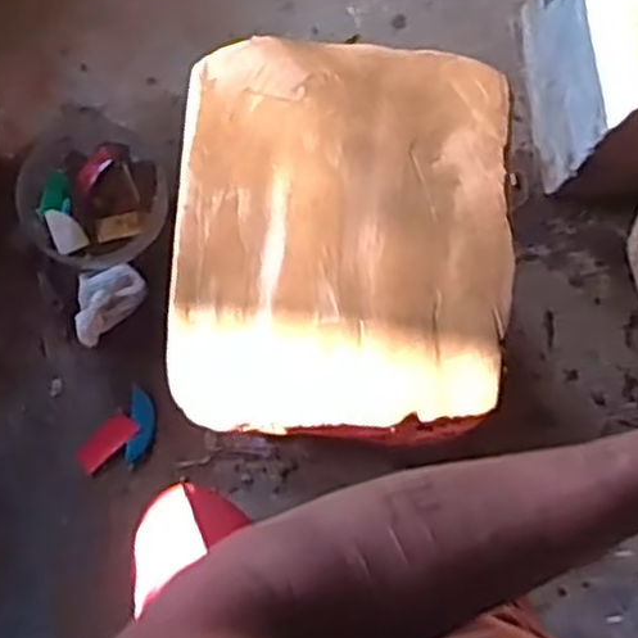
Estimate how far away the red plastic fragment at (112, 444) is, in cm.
143.6
